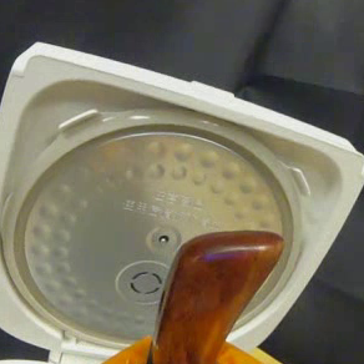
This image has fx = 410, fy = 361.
- Estimate depth: the surface at <353, 155>. (Unit: cm)
- ~24.9 centimeters
- How far from the surface at <109, 5> is the spoon at <194, 312>, in cm?
- ~83.2 centimeters
- i need the depth for the surface at <263, 75>
(Unit: cm)
- ~88.9 centimeters
- What's the distance from my viewpoint to the open cooker at <75, 137>, in cm?
- ~21.4 centimeters
- i need the depth for the spoon at <194, 312>
(Unit: cm)
- ~10.1 centimeters
